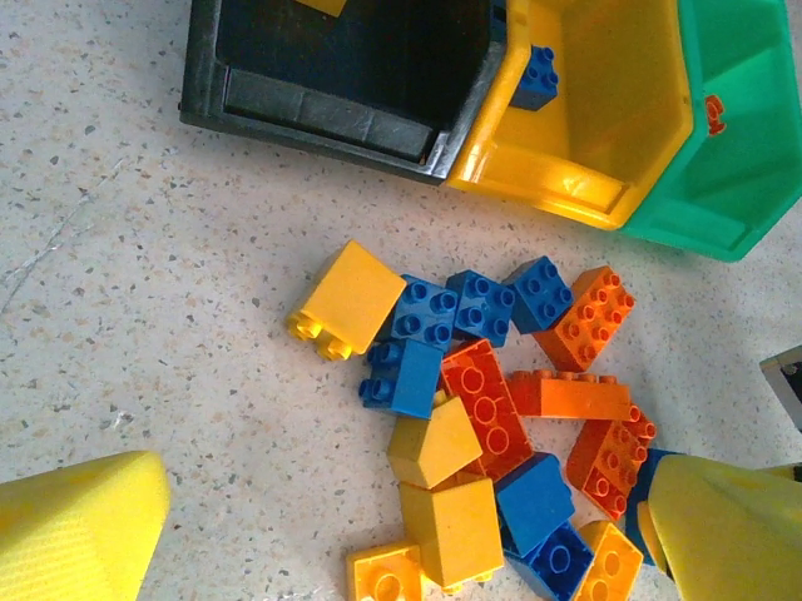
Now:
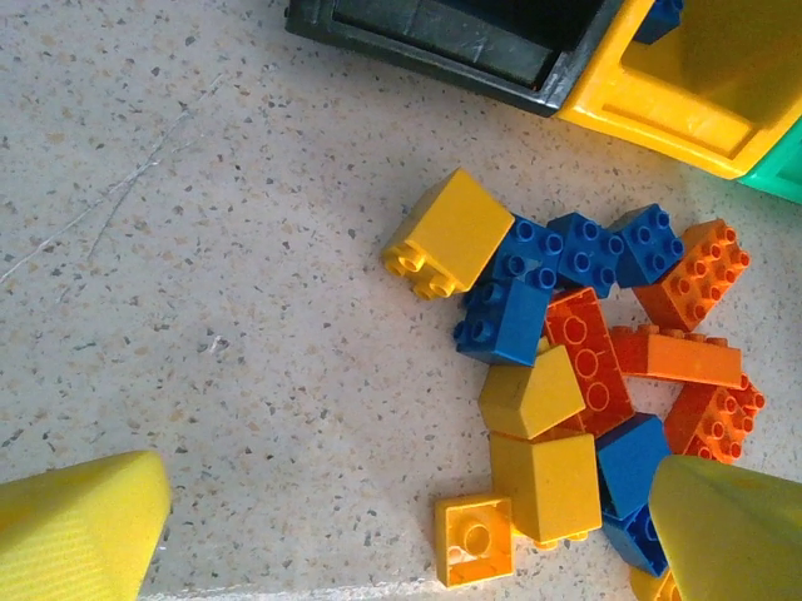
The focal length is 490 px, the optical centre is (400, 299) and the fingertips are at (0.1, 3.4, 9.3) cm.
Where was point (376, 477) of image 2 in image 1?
[286, 536]
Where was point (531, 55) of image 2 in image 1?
[414, 134]
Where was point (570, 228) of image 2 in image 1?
[465, 285]
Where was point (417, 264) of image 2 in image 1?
[314, 332]
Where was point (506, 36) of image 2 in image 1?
[390, 119]
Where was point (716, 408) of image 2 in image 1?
[612, 441]
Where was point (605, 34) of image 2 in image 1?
[479, 114]
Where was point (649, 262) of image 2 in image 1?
[541, 310]
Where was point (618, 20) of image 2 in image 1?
[488, 102]
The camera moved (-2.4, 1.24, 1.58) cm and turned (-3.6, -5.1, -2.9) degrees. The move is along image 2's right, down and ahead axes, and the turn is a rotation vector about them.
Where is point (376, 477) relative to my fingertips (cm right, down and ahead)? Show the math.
Same point in image 1: (286, 536)
Lens distortion: small
With the camera's turn undone = (286, 536) rotated by (3.6, 5.1, 2.9) degrees = (323, 491)
Parallax in x = 323 - 376 = -53 px
Pixels from centre = 323 - 400 = -77 px
Depth = (focal length * move right - pixels from centre * move ahead) / parallax = (490 * (-2.4) - (-77) * 1.58) / (-53) = (-1176 - (-121.66)) / (-53) = -1054.34 / (-53) = 19.9 cm
Right of the camera = (x - centre x) * depth / focal length = (376 - 400) * 19.9 / 490 = -1.0 cm
Down from the camera = (y - centre y) * depth / focal length = (477 - 299) * 19.9 / 490 = 7.2 cm
Offset = (right, down, depth) - fingertips = (-1.0, 7.2, 19.9) - (0.1, 3.4, 9.3) = (-1.1, 3.8, 10.6) cm
Between the fingers? no
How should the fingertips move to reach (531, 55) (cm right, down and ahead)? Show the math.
Same point in image 1: (414, 134)
Lens distortion: small
With the camera's turn undone = (414, 134) rotated by (3.6, 5.1, 2.9) degrees = (468, 100)
Parallax in x = 468 - 531 = -63 px
Pixels from centre = 468 - 400 = 68 px
Depth = (focal length * move right - pixels from centre * move ahead) / parallax = (490 * (-2.4) - 68 * 1.58) / (-63) = (-1176 - 107.44) / (-63) = -1283.44 / (-63) = 20.4 cm
Right of the camera = (x - centre x) * depth / focal length = (531 - 400) * 20.4 / 490 = 5.5 cm
Down from the camera = (y - centre y) * depth / focal length = (55 - 299) * 20.4 / 490 = -10.2 cm
Offset = (right, down, depth) - fingertips = (5.5, -10.2, 20.4) - (0.1, 3.4, 9.3) = (5.4, -13.6, 11.1) cm
Between the fingers? no
